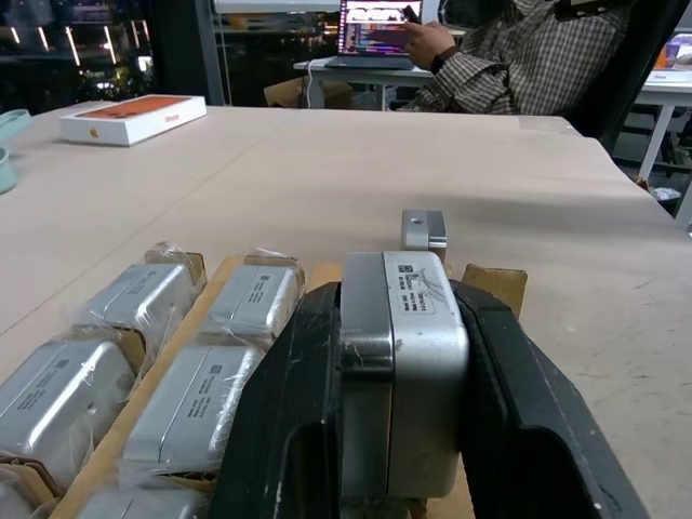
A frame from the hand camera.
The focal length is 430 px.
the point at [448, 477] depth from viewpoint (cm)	8.0
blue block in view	No
